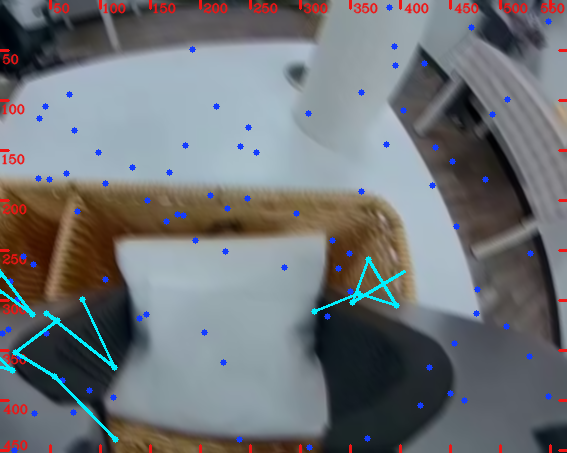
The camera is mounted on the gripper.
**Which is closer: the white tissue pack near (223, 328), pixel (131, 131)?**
the white tissue pack near (223, 328)

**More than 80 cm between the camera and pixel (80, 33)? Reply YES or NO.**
YES

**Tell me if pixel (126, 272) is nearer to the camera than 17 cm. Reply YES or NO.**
YES

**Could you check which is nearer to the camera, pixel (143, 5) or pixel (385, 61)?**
pixel (385, 61)

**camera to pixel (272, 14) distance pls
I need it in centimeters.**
174 cm

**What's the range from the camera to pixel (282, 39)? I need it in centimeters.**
158 cm

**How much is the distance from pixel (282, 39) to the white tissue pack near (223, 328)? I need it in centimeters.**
224 cm

